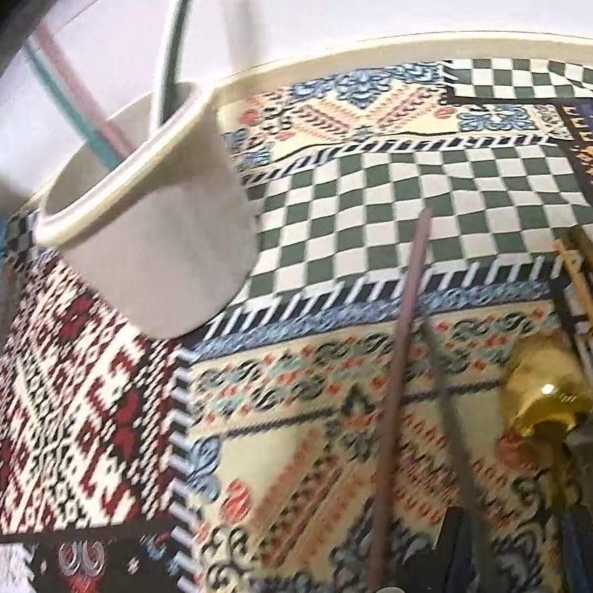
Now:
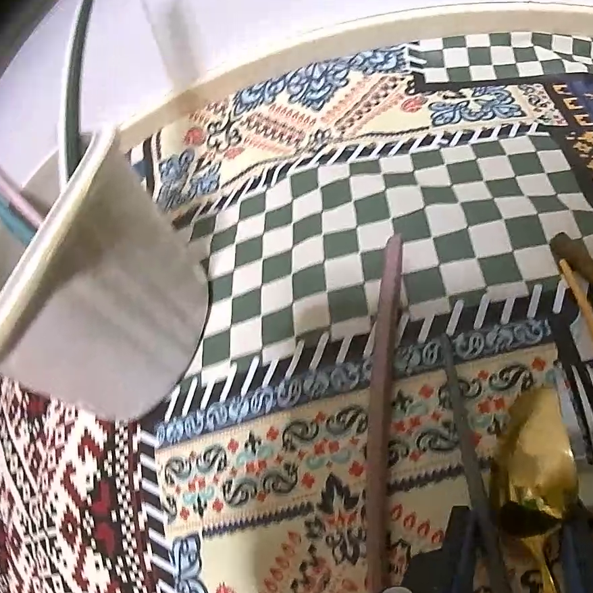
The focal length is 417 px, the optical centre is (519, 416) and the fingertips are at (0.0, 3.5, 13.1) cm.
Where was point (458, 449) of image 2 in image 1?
[466, 372]
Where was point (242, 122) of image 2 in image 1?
[294, 111]
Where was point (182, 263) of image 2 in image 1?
[244, 212]
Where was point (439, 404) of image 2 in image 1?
[452, 337]
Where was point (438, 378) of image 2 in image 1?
[453, 318]
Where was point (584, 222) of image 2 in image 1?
[580, 214]
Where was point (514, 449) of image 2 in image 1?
[508, 384]
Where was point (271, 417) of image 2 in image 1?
[306, 338]
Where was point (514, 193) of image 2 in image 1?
[525, 188]
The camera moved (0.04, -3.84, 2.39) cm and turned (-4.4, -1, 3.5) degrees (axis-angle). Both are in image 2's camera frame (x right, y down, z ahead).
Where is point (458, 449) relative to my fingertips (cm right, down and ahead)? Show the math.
Match in image 1: (466, 372)
Lens distortion: small
Corrected for the turn = (466, 372) rotated by (4.4, 1, -3.5) degrees = (469, 343)
Disparity in y = 343 - 449 = -106 px
Pixels from centre = 343 - 416 = -73 px
Depth = (focal length · move down - pixels from centre · move ahead) / disparity = (417 · (-3.84) - (-73) · 2.39) / (-106) = (-1601.28 - (-174.47)) / (-106) = -1426.81 / (-106) = 13.5 cm
Right of the camera = (x - centre x) · depth / focal length = (458 - 519) · 13.5 / 417 = -2.0 cm
Down from the camera = (y - centre y) · depth / focal length = (449 - 416) · 13.5 / 417 = 1.1 cm
Offset = (right, down, depth) - fingertips = (-2.0, 1.1, 13.5) - (0.0, 3.5, 13.1) = (-2.0, -2.4, 0.4) cm
Between the fingers? no
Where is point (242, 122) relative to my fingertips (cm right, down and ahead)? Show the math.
Match in image 1: (294, 111)
Lens distortion: too large to triangulate
Depth by eye ≈ 15.3 cm
Right of the camera ≈ -16.0 cm
Down from the camera ≈ -16.9 cm
Offset = (right, down, depth) - fingertips = (-16.0, -16.9, 15.3) - (0.0, 3.5, 13.1) = (-16.0, -20.4, 2.2) cm
Between the fingers? no
